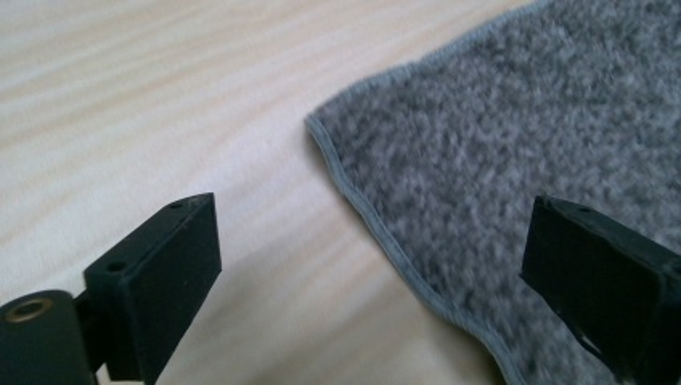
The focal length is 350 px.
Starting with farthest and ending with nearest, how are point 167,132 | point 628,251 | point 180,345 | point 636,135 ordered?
1. point 636,135
2. point 167,132
3. point 180,345
4. point 628,251

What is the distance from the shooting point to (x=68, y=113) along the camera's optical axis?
127mm

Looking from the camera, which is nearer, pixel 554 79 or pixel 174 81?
pixel 174 81

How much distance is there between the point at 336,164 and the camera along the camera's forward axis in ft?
0.438

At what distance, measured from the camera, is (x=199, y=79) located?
141 mm

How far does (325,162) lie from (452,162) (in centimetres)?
5.2

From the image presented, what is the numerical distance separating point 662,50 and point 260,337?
9.67 inches

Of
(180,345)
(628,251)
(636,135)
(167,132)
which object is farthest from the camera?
(636,135)

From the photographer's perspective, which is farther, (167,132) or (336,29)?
(336,29)

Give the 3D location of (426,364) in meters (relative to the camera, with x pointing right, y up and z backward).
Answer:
(0.027, -0.055, -0.111)

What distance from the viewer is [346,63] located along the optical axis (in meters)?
0.154

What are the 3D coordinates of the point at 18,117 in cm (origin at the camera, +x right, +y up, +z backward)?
(-11.5, 2.7, -12.4)

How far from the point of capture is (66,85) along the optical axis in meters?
0.132

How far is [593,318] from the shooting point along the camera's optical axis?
0.239ft

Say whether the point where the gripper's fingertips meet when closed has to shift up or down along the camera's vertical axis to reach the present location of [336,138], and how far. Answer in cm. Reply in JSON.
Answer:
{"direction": "up", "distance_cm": 2.9}

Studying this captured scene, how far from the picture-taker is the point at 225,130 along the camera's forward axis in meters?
0.133

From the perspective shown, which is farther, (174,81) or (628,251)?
(174,81)

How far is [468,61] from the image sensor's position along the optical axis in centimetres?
16.4

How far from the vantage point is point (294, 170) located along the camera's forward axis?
0.131m

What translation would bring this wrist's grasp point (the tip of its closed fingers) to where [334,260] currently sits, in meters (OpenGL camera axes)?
(-0.012, -0.016, -0.006)

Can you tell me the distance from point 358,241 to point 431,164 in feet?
0.145

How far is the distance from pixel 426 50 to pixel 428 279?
107 mm

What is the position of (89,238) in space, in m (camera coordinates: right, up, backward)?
(-0.081, -0.015, -0.112)

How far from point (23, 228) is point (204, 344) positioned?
7.0 cm

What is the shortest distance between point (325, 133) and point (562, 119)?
110 mm

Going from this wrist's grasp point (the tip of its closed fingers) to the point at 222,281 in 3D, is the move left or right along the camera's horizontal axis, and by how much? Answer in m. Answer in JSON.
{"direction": "left", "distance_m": 0.048}

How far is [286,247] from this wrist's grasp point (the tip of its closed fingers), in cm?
3.1
